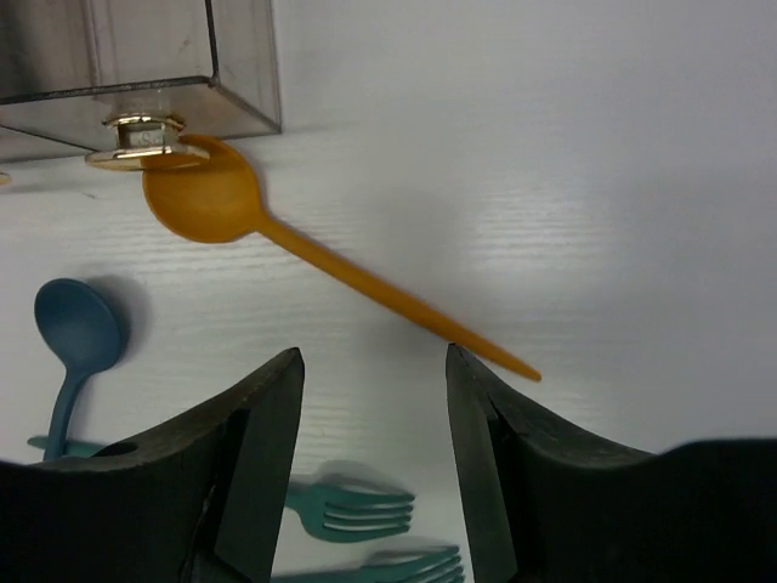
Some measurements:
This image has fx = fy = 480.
Input: If the photo were cut vertically halfway between the blue spoon at (79,327) and the orange spoon at (209,203), would the blue spoon at (79,327) be on the left or right piece?
Output: left
Input: Which side of the frame, left or right, holds the orange spoon at (209,203)?
Output: left
Input: If this photo were turned upside down, which would then appear lower in it: the orange spoon at (209,203) or the blue spoon at (79,327)?
Output: the orange spoon
